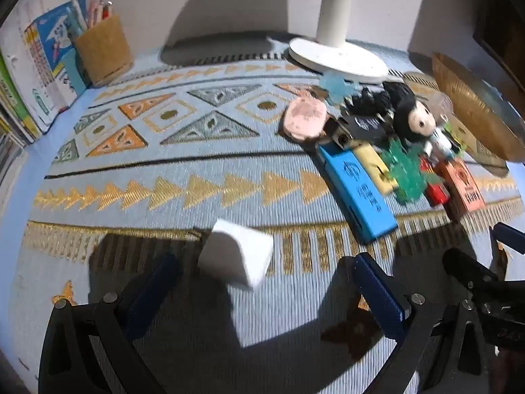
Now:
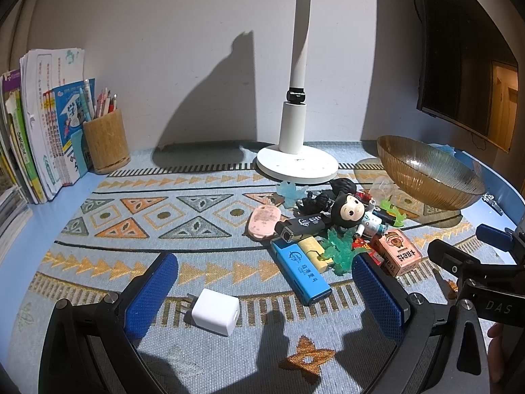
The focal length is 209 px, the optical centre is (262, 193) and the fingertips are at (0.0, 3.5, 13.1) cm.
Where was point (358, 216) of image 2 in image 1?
[429, 130]
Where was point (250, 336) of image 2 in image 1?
[285, 291]
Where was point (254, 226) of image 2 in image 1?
[292, 123]
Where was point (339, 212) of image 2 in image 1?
[406, 119]
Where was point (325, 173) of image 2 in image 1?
[374, 74]
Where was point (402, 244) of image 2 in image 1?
[468, 181]
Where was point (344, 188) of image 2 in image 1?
[401, 94]
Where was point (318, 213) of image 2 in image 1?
[375, 117]
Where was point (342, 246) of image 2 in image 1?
[410, 165]
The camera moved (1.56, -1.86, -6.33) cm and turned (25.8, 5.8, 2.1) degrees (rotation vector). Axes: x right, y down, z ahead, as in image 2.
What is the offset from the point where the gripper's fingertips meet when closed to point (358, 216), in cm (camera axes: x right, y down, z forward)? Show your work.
Match in image 1: (429, 130)
Lens distortion: too large to triangulate
Depth ≈ 20.9 cm
Right of the camera ≈ 10.4 cm
Down from the camera ≈ 2.5 cm
From the fingertips = (right, down, depth) - fingertips = (10.4, 2.5, 20.9) - (0.0, 3.5, 13.1) = (10.4, -1.0, 7.8) cm
Would closing now pinch that exact spot? no
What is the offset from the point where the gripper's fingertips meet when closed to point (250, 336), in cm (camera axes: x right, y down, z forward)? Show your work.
Match in image 1: (285, 291)
Lens distortion: too large to triangulate
Depth ≈ 13.4 cm
Right of the camera ≈ -1.0 cm
Down from the camera ≈ 11.1 cm
From the fingertips = (right, down, depth) - fingertips = (-1.0, 11.1, 13.4) - (0.0, 3.5, 13.1) = (-1.0, 7.6, 0.3) cm
Would closing now pinch that exact spot? no
